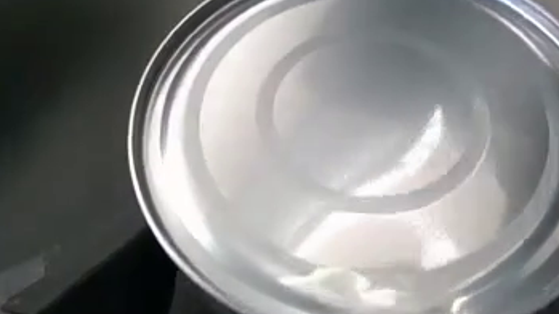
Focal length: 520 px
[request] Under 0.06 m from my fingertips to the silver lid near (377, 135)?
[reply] yes
